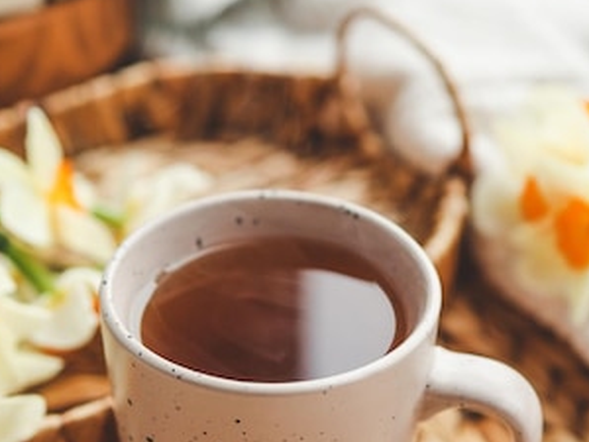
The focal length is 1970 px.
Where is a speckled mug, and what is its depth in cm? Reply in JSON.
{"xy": [293, 439], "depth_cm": 47.1}
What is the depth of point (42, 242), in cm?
58.7
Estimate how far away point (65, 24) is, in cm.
71.4
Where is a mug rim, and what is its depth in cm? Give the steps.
Pixel: (291, 386)
Endpoints: (99, 295), (440, 291)
Span in the image = √((440 - 99)² + (295 - 291)²) = 341 px
Real span ≈ 8.3 cm
Distance from the camera = focal length · real span / span in the image = 1970 · 8.3 / 341 = 48.0 cm
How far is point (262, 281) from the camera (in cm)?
52.3
